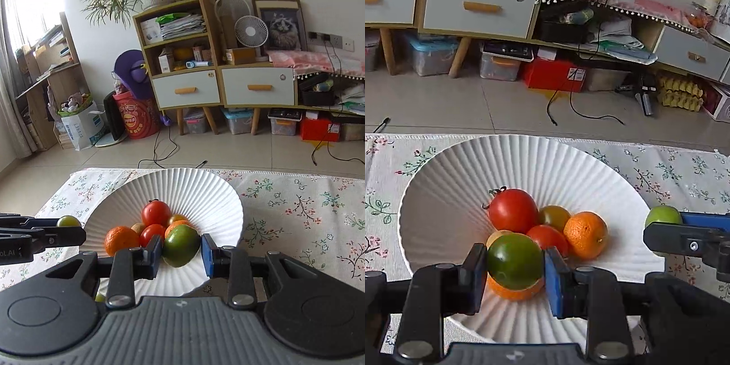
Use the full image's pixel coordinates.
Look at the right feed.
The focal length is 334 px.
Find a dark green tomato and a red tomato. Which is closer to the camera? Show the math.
Dark green tomato: at (514, 260), depth: about 14.7 cm
Red tomato: at (514, 210), depth: about 25.4 cm
Depths: 14.7 < 25.4
Answer: dark green tomato
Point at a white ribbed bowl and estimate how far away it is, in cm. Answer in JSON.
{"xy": [525, 161], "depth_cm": 31.0}
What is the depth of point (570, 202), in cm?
30.0
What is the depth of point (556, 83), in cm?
121.6
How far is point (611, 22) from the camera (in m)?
1.115
